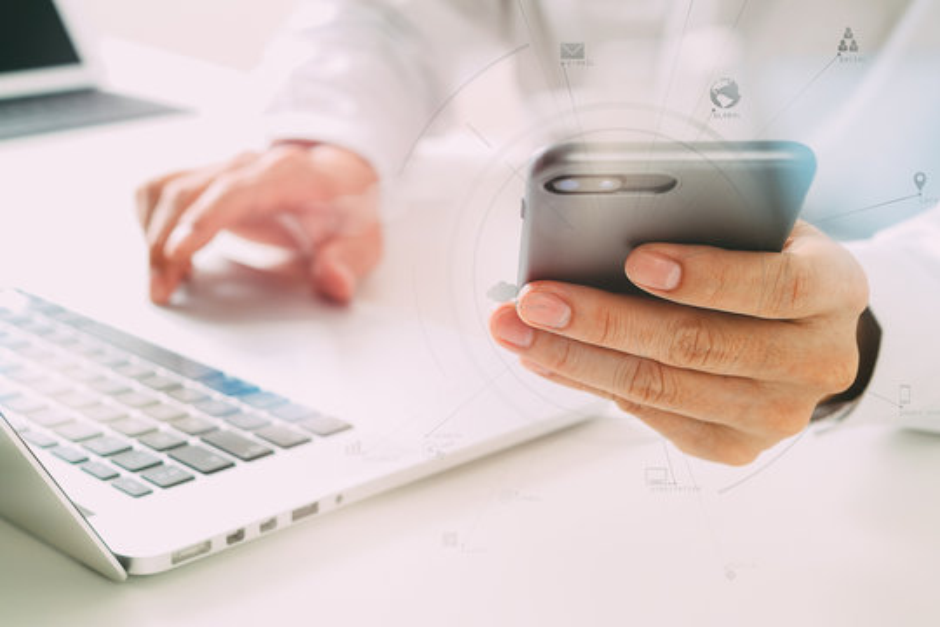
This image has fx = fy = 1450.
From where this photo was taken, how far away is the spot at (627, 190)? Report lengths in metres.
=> roughly 0.395 metres
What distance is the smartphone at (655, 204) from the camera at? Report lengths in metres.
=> roughly 0.397 metres
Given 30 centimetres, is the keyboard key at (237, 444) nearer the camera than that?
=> nope
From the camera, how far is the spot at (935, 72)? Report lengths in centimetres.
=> roughly 47.8 centimetres
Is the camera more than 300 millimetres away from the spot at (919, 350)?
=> yep
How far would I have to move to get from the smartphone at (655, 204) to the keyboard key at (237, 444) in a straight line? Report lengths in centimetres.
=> roughly 14.7 centimetres
